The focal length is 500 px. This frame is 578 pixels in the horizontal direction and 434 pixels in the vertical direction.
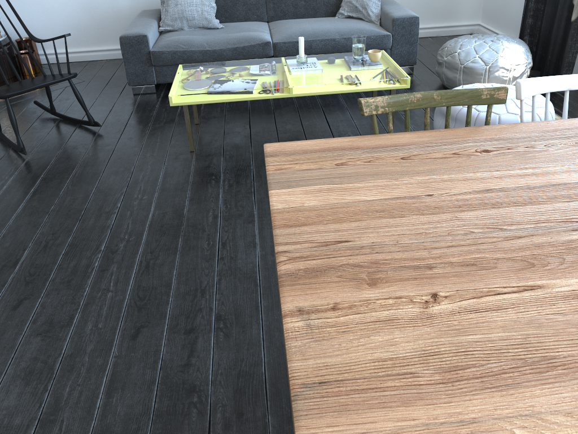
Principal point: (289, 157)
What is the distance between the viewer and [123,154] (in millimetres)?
3077

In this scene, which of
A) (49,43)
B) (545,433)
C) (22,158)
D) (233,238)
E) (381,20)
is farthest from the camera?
(49,43)

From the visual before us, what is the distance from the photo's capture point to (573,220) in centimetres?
109

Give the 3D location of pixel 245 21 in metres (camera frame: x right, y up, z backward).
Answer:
(-0.39, 1.24, -4.54)

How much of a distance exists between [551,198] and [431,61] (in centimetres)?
349

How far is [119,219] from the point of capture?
2.44m

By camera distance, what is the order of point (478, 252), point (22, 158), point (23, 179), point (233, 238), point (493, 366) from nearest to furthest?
point (493, 366), point (478, 252), point (233, 238), point (23, 179), point (22, 158)

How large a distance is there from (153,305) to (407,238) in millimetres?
1219

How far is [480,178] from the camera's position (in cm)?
126

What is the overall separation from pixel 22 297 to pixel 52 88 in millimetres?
2742

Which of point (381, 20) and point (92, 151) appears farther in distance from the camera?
point (381, 20)

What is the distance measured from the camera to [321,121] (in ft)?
11.1

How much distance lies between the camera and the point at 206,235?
2287 millimetres

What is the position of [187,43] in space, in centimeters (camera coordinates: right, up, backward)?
(-81, 91, -394)

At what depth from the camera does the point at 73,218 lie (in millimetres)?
2469

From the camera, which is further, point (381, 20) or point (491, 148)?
point (381, 20)

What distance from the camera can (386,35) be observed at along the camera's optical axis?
397 cm

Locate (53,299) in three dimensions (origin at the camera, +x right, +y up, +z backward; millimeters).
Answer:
(-932, -559, -1966)

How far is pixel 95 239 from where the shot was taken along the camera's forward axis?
7.56 ft

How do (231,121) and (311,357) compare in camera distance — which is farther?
(231,121)

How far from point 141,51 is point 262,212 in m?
2.07

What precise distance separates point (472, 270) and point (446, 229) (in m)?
0.14

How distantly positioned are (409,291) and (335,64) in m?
11.7
